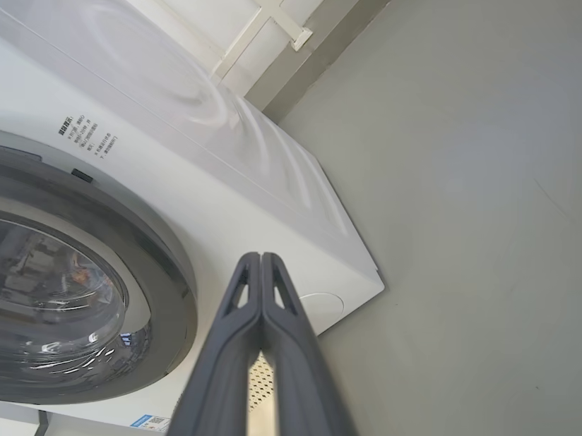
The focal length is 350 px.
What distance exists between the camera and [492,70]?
22.63 inches

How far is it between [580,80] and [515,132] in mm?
95

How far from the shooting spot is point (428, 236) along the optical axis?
20.72 inches

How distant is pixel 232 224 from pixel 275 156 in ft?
0.615

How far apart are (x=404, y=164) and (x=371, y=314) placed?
10.41 inches

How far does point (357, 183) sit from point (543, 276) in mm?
342

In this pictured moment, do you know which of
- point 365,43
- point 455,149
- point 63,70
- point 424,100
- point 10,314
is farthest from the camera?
point 365,43

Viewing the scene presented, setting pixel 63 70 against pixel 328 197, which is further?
pixel 328 197

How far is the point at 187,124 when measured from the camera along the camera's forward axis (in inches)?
14.65

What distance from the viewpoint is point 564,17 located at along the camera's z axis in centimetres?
51.9

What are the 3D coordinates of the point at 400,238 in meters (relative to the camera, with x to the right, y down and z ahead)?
(0.169, 0.031, 0.559)

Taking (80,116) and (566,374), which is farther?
(566,374)

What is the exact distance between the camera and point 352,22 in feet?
2.968

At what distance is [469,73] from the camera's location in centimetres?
60.8

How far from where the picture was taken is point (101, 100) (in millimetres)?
278

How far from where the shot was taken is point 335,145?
2.586 feet

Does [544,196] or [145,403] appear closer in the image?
[544,196]

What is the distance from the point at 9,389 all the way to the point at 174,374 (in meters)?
0.243

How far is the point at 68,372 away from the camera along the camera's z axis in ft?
1.536

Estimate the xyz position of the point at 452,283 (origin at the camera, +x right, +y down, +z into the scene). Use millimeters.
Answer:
(208, 85, 472)

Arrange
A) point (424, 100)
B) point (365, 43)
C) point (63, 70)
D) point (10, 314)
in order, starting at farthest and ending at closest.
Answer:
1. point (365, 43)
2. point (424, 100)
3. point (10, 314)
4. point (63, 70)

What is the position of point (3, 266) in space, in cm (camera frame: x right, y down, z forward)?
(-34.6, 6.0, 37.4)

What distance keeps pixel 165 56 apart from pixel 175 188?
24.8 cm
